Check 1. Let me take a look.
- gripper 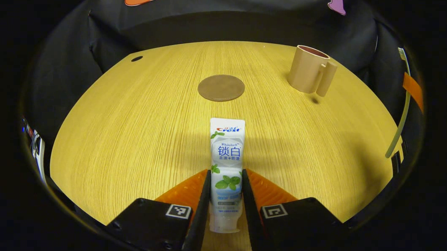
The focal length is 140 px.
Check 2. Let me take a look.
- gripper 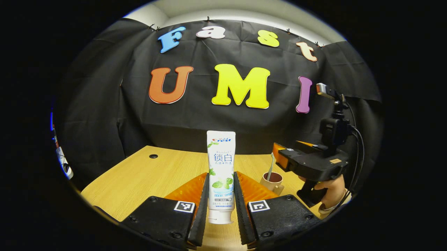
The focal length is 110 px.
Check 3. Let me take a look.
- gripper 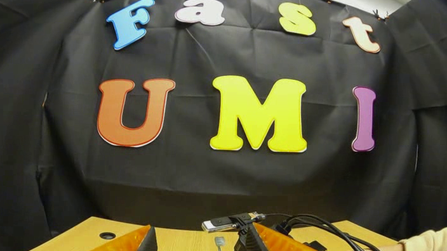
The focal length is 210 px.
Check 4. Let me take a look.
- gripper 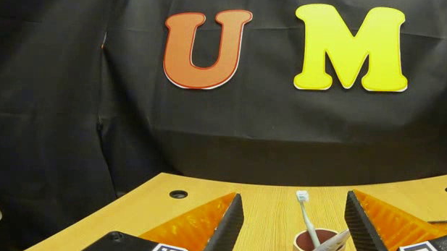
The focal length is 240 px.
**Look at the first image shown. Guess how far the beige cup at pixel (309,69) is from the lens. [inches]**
7.7

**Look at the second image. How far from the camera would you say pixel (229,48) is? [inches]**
22.1

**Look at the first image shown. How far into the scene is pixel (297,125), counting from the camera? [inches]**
7.5

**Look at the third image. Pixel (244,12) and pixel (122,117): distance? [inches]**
28.8

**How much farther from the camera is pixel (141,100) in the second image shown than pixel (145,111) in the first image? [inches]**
13.2

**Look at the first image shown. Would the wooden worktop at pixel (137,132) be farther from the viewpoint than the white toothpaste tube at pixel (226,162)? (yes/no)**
Yes.

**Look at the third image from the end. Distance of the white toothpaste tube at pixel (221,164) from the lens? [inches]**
4.8

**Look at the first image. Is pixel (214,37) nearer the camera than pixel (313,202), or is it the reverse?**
pixel (313,202)

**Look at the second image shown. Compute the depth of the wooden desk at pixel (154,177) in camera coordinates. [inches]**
13.4

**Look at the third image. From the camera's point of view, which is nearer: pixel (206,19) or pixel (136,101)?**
pixel (136,101)

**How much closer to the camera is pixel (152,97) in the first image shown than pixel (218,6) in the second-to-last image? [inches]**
22.3

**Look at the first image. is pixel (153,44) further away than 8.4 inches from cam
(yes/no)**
Yes.

